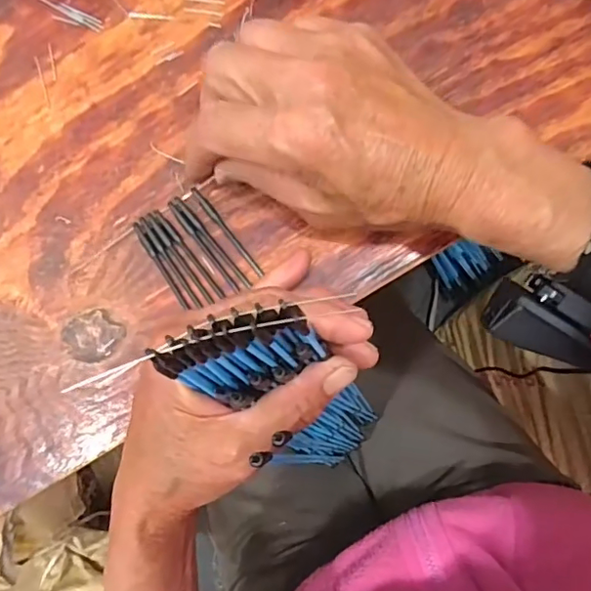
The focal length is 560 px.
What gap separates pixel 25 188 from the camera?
1.061 feet

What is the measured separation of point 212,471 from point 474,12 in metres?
0.278

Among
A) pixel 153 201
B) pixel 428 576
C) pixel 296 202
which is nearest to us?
pixel 296 202

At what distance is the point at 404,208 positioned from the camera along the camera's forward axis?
10.39 inches

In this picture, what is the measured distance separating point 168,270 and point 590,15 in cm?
26.8

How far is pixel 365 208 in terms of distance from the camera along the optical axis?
0.871 feet

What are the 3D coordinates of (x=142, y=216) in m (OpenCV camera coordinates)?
(-0.082, -0.040, 0.318)

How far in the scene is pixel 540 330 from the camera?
0.284 meters

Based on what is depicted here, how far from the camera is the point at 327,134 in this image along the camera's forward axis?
0.813 feet

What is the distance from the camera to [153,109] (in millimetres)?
325

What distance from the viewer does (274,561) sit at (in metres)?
0.487

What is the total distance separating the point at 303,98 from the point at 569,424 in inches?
24.70

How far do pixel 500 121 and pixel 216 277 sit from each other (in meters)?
0.161

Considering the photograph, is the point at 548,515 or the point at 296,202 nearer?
the point at 296,202

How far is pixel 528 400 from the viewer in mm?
806

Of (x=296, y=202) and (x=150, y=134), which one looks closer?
(x=296, y=202)

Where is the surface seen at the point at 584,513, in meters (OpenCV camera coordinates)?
(0.225, 0.169, 0.400)

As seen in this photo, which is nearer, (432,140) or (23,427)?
(432,140)

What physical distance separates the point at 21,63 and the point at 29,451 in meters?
0.208

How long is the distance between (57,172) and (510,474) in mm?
410

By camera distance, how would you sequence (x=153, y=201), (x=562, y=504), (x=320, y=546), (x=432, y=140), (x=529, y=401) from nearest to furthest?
(x=432, y=140) < (x=153, y=201) < (x=562, y=504) < (x=320, y=546) < (x=529, y=401)

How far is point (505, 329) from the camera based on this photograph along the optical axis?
0.287 metres

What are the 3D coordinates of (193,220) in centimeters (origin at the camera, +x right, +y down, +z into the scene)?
(-5.4, -3.8, 31.6)
